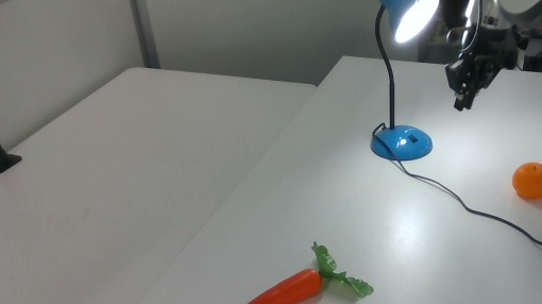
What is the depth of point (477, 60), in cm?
121.1
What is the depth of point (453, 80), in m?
1.213
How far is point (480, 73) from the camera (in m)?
1.237
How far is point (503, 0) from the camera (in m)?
1.005
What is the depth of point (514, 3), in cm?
99.5
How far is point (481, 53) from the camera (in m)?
1.178
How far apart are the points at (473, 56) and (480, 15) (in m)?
0.084
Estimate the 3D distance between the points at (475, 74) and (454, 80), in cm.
4.8
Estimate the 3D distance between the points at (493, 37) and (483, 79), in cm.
10.1
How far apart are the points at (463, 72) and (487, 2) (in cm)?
14.3
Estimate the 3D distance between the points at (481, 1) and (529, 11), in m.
0.148
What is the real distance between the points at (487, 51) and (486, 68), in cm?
5.4
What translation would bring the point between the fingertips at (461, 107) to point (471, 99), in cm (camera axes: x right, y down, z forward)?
1.6, -1.4, -1.6
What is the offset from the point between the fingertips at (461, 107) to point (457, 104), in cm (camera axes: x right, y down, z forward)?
-1.3, -0.2, -2.3
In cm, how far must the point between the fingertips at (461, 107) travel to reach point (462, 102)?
2.8
